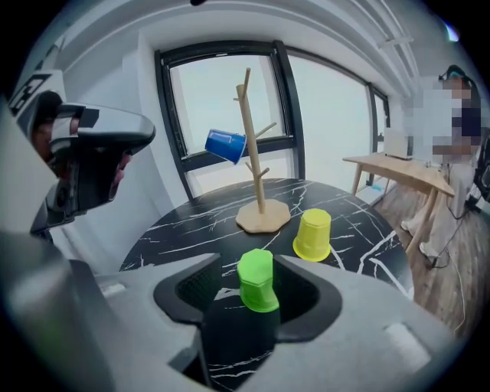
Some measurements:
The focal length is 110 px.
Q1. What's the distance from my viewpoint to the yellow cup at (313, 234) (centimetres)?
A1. 16.3 cm

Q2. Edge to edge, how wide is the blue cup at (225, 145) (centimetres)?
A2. 5.5 cm

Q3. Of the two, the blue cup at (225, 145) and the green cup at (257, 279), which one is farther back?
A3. the blue cup

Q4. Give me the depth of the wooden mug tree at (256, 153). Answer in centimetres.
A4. 26.0 cm

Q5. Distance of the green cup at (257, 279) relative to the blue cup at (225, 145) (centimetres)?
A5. 23.1 cm

